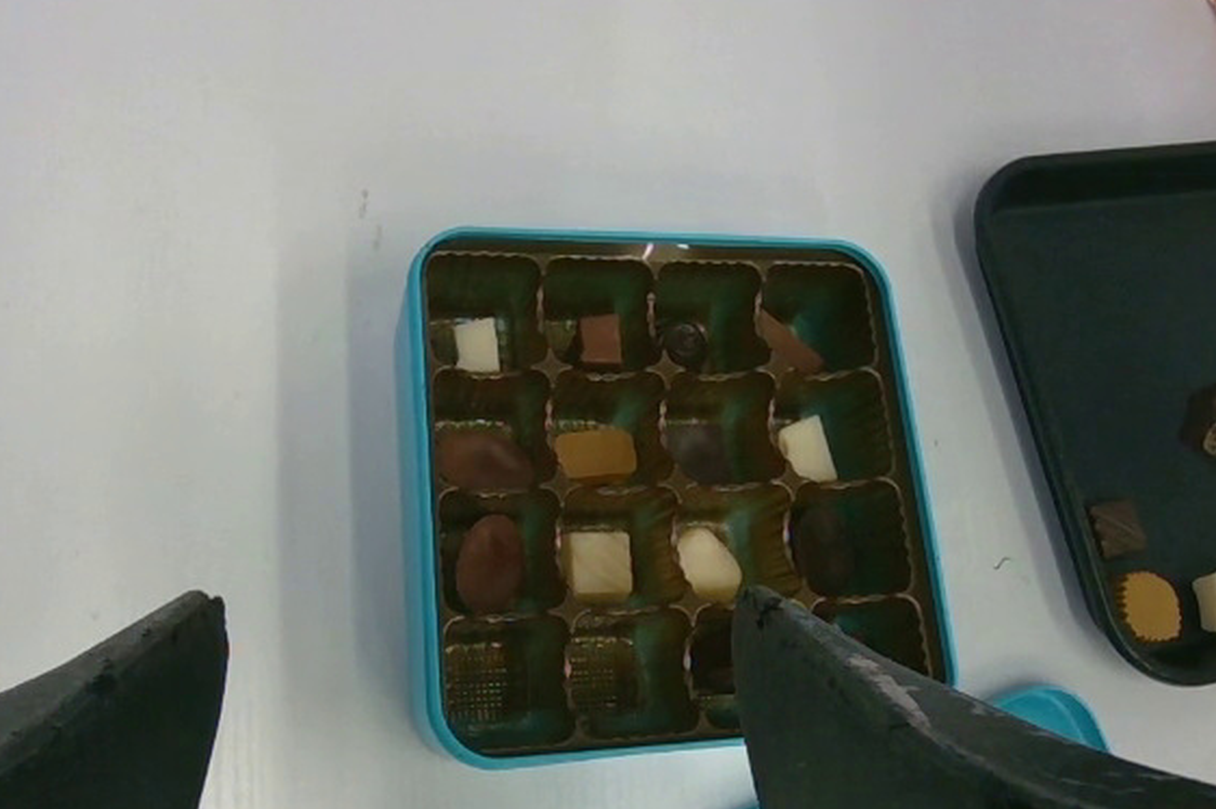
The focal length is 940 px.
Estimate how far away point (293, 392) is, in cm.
36.0
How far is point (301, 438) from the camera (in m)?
0.36
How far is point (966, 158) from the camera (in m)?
0.45
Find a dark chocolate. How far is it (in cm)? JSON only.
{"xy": [490, 563], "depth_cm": 33.6}
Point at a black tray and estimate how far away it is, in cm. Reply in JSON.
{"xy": [1165, 254], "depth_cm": 45.3}
